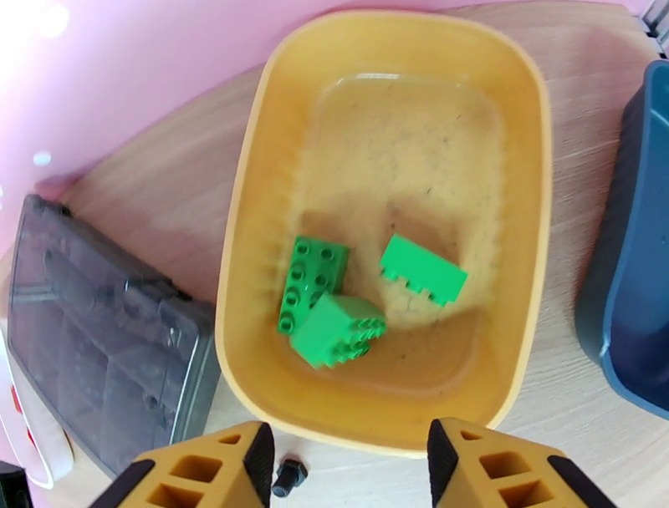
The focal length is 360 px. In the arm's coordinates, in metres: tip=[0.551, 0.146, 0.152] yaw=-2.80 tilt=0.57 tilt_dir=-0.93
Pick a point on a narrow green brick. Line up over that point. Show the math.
Narrow green brick: at (339, 327)
Going straight down, the gripper lands at: (388, 353)
Error right in the picture: about -0.023 m
Error up in the picture: about 0.023 m
Picture right, in the arm's axes = (cos(yaw), sin(yaw)) = (cos(-2.80), sin(-2.80)) = (-0.942, -0.335)
Picture up, in the arm's axes = (-sin(yaw), cos(yaw)) = (0.335, -0.942)
Move = error right * picture right + error up * picture up = -0.023 * (-0.942, -0.335) + 0.023 * (0.335, -0.942) = (0.029, -0.014) m
New position = tip + move = (0.551, 0.146) + (0.029, -0.014) = (0.580, 0.132) m
Distance to move = sqrt(0.029^2 + (-0.014)^2) = 0.032 m
Lined up before the move (within 0.02 m)? 0.032 >= 0.02, so no
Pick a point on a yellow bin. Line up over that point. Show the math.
Yellow bin: at (395, 122)
Going straight down, the gripper lands at: (388, 353)
Error right in the picture: about 0.009 m
Error up in the picture: about 0.155 m
Picture right, in the arm's axes = (cos(yaw), sin(yaw)) = (cos(-2.80), sin(-2.80)) = (-0.942, -0.335)
Picture up, in the arm's axes = (-sin(yaw), cos(yaw)) = (0.335, -0.942)
Move = error right * picture right + error up * picture up = 0.009 * (-0.942, -0.335) + 0.155 * (0.335, -0.942) = (0.043, -0.149) m
New position = tip + move = (0.551, 0.146) + (0.043, -0.149) = (0.594, -0.003) m
Distance to move = sqrt(0.043^2 + (-0.149)^2) = 0.155 m
Lined up before the move (within 0.02 m)? 0.155 >= 0.02, so no
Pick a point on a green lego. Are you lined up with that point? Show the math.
Green lego: at (426, 271)
Going straight down, the gripper lands at: (388, 353)
Error right in the picture: about 0.023 m
Error up in the picture: about 0.051 m
Picture right, in the arm's axes = (cos(yaw), sin(yaw)) = (cos(-2.80), sin(-2.80)) = (-0.942, -0.335)
Picture up, in the arm's axes = (-sin(yaw), cos(yaw)) = (0.335, -0.942)
Move = error right * picture right + error up * picture up = 0.023 * (-0.942, -0.335) + 0.051 * (0.335, -0.942) = (-0.005, -0.056) m
New position = tip + move = (0.551, 0.146) + (-0.005, -0.056) = (0.546, 0.090) m
Distance to move = sqrt((-0.005)^2 + (-0.056)^2) = 0.056 m
Lined up (within 0.02 m)? 0.056 >= 0.02, so no
